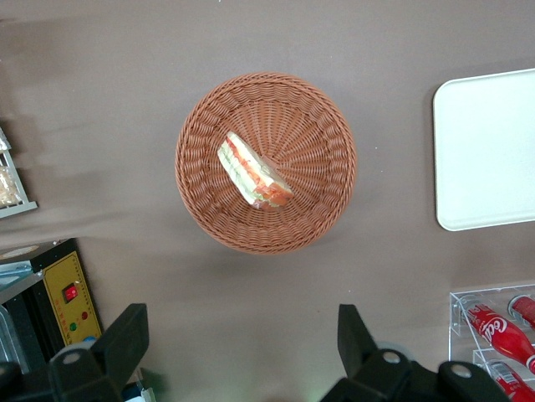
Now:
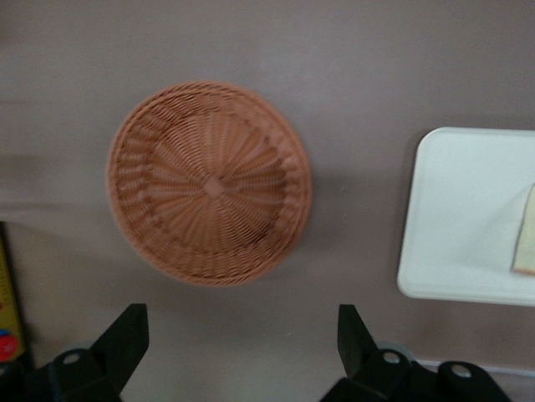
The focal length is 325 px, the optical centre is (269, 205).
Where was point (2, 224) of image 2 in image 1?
[75, 239]
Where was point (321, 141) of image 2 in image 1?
[352, 111]
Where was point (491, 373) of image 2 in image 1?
[531, 288]
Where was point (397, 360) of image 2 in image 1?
on the gripper
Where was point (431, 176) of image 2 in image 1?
[449, 123]
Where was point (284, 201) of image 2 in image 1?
[331, 166]
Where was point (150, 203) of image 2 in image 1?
[212, 191]
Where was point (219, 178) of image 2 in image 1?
[270, 158]
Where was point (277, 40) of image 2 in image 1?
[302, 32]
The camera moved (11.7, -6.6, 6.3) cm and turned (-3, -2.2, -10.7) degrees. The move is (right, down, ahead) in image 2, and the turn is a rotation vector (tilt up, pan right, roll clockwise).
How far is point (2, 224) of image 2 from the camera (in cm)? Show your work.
In image 1: (75, 239)
Lens distortion: small
Corrected for the turn = (75, 239) rotated by (3, 2.2, 10.7) degrees = (90, 187)
Parallax in x = 90 − 2 = 88 px
Pixels from centre = 90 − 269 = -179 px
Depth = (focal length × move right − pixels from centre × move ahead) ÷ parallax = (325 × 11.7 − (-179) × 6.3) ÷ 88 = (3802.5 − (-1127.7)) ÷ 88 = 4930.2 ÷ 88 = 56.0 cm
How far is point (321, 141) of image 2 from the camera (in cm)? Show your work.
In image 1: (352, 111)
Lens distortion: small
Corrected for the turn = (352, 111) rotated by (3, 2.2, 10.7) degrees = (385, 110)
Parallax in x = 385 − 321 = 64 px
Pixels from centre = 385 − 269 = 116 px
Depth = (focal length × move right − pixels from centre × move ahead) ÷ parallax = (325 × 11.7 − 116 × 6.3) ÷ 64 = (3802.5 − 730.8) ÷ 64 = 3071.7 ÷ 64 = 48.0 cm
